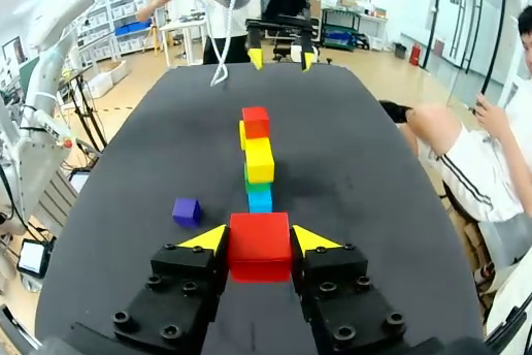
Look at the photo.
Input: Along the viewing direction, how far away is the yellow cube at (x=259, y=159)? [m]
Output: Around 0.254 meters.
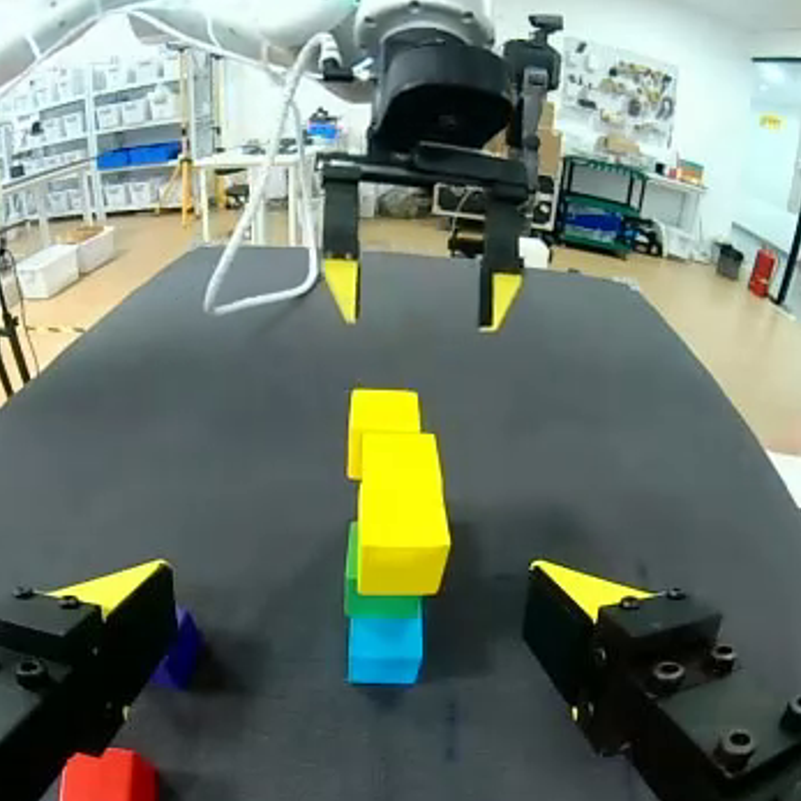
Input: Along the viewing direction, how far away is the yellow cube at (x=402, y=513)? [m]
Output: Around 0.165 meters.
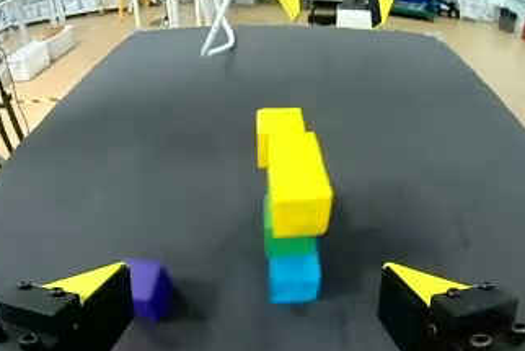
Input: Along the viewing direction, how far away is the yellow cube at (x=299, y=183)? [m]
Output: Around 0.183 meters.
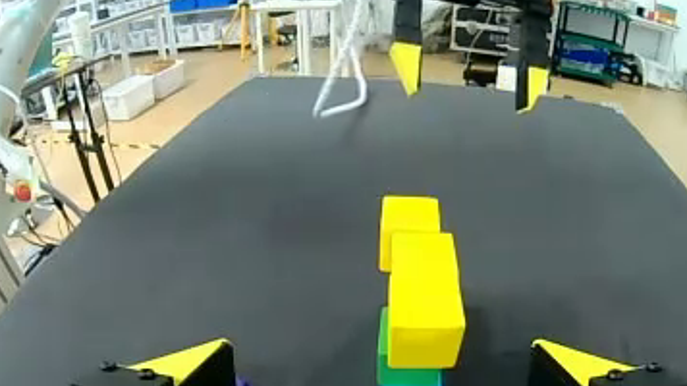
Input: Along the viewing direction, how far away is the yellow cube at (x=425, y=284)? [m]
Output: Around 0.172 meters.
